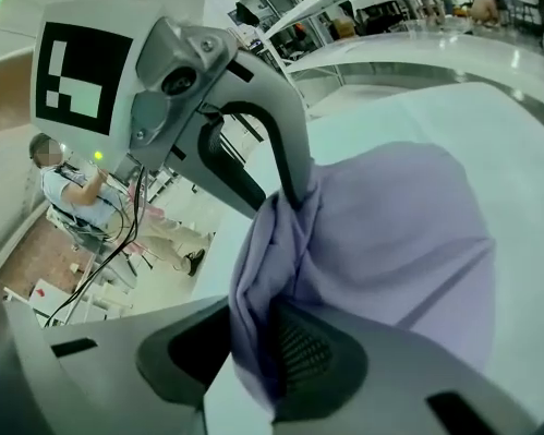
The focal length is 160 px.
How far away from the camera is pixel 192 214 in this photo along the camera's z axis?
2.02 meters

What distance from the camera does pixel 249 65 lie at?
0.249 feet

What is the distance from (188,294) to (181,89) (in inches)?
60.59

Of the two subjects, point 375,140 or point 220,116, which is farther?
point 375,140

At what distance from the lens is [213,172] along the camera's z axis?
11.5cm

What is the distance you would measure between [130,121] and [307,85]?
2.76 metres

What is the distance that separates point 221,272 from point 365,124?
372 mm

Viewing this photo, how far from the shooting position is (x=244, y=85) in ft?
0.27

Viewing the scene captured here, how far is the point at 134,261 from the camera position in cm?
239.7

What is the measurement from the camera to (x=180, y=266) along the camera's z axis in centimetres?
141.5

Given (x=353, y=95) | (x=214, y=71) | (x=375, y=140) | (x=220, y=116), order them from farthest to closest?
(x=353, y=95)
(x=375, y=140)
(x=220, y=116)
(x=214, y=71)

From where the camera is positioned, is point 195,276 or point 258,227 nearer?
point 258,227

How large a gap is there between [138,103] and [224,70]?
0.202 feet

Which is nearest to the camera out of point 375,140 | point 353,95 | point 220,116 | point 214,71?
point 214,71

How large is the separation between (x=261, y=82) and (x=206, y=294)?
282 millimetres

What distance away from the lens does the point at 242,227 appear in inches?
11.49

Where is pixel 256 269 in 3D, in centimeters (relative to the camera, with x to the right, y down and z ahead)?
(-0.9, 3.4, 10.2)

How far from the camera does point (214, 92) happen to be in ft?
0.27

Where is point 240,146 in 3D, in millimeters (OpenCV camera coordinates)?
(-486, -1128, 2461)

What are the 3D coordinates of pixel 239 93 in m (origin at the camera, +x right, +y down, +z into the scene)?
(-0.018, -0.075, 0.084)

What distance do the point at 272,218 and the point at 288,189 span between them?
0.03 meters

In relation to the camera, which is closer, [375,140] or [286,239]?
[286,239]

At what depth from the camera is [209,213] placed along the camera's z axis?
176.8 cm
